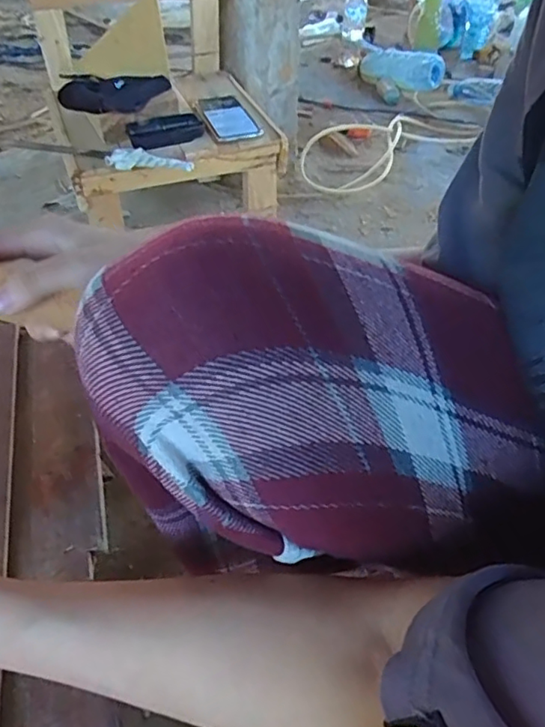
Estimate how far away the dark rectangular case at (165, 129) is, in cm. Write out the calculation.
Opposite edges: (129, 138), (204, 124)
True span: about 11.0 cm
Apparent span = sqrt((204 - 129)^2 + (138 - 124)^2) = 76 px
Focal length: about 560 px
Distance from the camera = focal length * true span / apparent span = 560 * 11.0 / 76 = 81.1 cm
